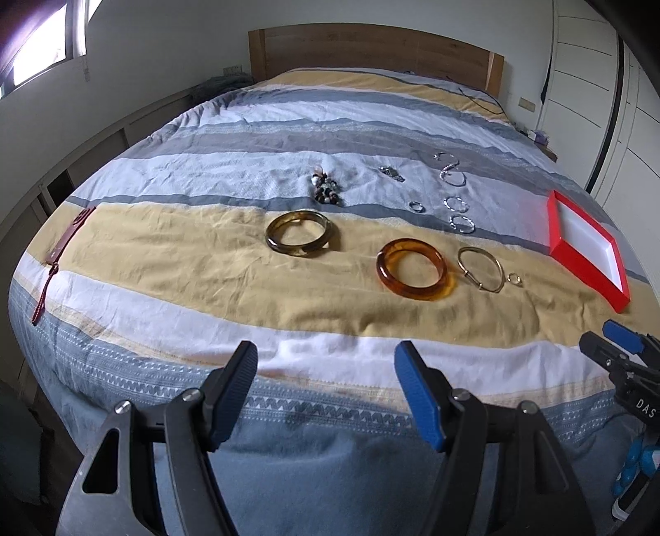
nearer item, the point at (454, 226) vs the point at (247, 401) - the point at (247, 401)
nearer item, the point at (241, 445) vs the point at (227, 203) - the point at (241, 445)
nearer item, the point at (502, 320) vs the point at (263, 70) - the point at (502, 320)
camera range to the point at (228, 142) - 515 millimeters
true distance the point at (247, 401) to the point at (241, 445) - 32 millimeters
